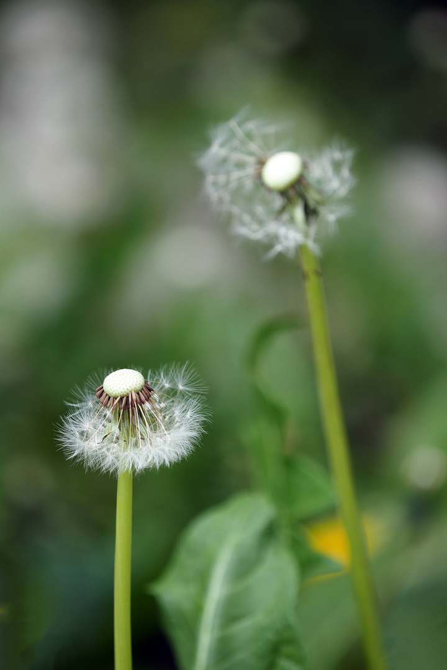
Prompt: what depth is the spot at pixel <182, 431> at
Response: About 20 cm from the camera.

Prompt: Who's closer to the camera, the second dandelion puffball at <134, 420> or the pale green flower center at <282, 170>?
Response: The nearer one is the second dandelion puffball.

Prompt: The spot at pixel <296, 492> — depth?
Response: It's about 30 cm away.

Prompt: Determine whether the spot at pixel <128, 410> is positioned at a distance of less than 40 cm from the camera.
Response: Yes

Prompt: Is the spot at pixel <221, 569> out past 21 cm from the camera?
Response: Yes

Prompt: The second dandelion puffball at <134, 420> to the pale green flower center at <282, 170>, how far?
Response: Straight line: 8 cm.

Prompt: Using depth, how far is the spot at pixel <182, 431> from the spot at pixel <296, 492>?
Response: Just about 11 cm.

